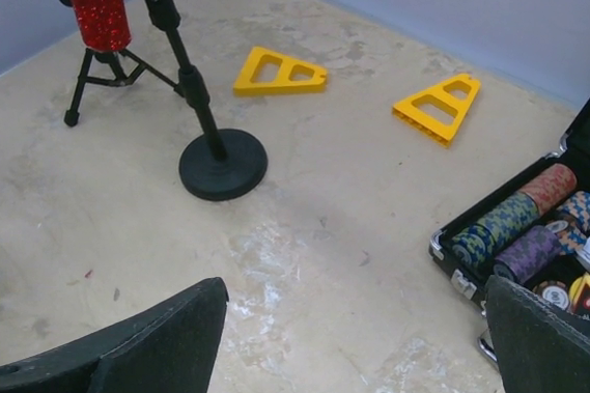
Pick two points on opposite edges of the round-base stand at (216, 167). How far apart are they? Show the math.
Real span ≈ 10.7 cm
Opposite edges: (182, 179), (265, 151)
Span in pixels = √((265 - 182)² + (179 - 151)²) = 88 px
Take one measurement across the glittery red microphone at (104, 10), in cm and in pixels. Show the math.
Real span ≈ 3.8 cm
Opposite edges: (77, 18), (123, 6)
Span in pixels = √((123 - 77)² + (18 - 6)²) = 48 px
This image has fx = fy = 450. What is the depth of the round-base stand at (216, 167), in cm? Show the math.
Depth = focal length · real span / span in pixels = 450 · 10.7 / 88 = 54.7 cm
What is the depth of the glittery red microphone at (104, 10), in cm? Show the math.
Depth = focal length · real span / span in pixels = 450 · 3.8 / 48 = 35.6 cm
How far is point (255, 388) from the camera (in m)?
0.429
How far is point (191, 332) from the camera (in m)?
0.118
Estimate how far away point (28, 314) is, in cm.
46.8
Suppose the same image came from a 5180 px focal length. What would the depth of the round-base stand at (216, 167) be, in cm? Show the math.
Depth = focal length · real span / span in pixels = 5180 · 10.7 / 88 = 629.8 cm
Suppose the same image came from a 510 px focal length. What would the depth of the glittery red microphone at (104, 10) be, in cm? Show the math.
Depth = focal length · real span / span in pixels = 510 · 3.8 / 48 = 40.4 cm
